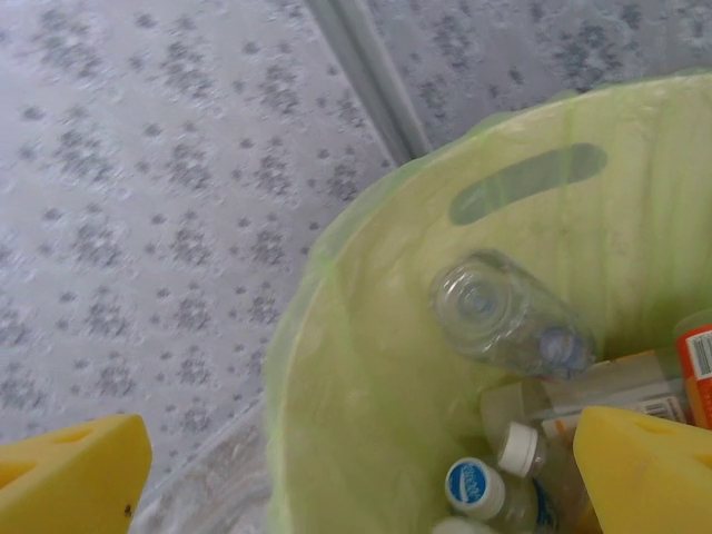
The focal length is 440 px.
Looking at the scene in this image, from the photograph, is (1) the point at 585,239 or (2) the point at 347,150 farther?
(2) the point at 347,150

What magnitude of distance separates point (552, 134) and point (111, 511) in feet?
0.769

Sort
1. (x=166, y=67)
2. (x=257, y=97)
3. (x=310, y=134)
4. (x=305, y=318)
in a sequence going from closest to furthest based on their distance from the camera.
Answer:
(x=305, y=318), (x=166, y=67), (x=257, y=97), (x=310, y=134)

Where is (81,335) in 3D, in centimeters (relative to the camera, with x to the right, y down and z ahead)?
(-28.7, 7.1, 44.9)

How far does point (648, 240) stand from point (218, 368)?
0.483 m

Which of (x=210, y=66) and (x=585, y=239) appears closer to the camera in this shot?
(x=585, y=239)

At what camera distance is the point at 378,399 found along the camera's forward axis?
0.779 feet

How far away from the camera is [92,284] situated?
16.87 inches

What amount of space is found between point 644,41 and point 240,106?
0.330 m

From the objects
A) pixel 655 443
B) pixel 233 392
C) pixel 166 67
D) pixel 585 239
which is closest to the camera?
pixel 655 443

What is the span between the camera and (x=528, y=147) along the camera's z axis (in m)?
0.230

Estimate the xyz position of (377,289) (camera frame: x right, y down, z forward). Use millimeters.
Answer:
(11, 12, 243)

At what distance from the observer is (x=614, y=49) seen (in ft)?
0.718

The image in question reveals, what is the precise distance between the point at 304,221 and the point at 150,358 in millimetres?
239

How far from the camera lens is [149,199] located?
416mm

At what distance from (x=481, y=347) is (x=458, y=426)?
61 millimetres

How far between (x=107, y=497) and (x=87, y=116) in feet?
1.226

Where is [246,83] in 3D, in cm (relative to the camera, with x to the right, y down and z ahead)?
(-10.5, -17.3, 40.7)

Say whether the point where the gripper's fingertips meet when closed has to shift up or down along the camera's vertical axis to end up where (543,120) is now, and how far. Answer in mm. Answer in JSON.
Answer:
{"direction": "up", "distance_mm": 110}

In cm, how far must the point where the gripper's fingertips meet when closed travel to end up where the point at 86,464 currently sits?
5.2

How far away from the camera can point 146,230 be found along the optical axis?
0.429m

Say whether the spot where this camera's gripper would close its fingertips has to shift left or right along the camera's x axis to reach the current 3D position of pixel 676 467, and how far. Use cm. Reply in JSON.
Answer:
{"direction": "right", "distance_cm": 4.8}

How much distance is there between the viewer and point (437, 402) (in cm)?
29.3

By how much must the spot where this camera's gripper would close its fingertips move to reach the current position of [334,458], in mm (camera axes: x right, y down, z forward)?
(-11, 49, 98)

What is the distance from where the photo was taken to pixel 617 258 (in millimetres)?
279

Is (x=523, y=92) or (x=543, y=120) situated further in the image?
(x=523, y=92)

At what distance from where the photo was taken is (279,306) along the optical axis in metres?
0.555
